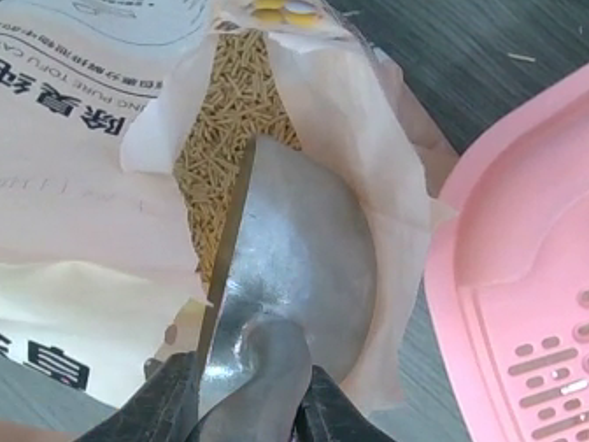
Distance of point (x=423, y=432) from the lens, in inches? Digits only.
14
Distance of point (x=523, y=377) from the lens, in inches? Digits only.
10
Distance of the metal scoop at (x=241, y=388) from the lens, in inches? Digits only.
5
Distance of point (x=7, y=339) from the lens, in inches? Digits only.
7
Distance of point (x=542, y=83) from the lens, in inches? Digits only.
13
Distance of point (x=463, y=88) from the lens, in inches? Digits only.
13
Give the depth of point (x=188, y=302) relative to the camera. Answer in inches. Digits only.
6
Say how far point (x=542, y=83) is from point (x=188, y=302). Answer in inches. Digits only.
9
